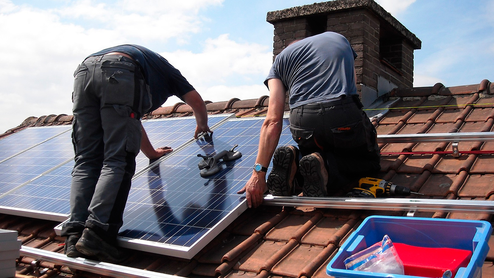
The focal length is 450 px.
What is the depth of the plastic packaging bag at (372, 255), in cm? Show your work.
Edges: (344, 262), (402, 262)
Physical span ≈ 25.9 cm
Span in the image = 402 - 344 = 58 px
Distance from the camera = focal length * physical span / span in the image = 450 * 25.9 / 58 = 200.9 cm
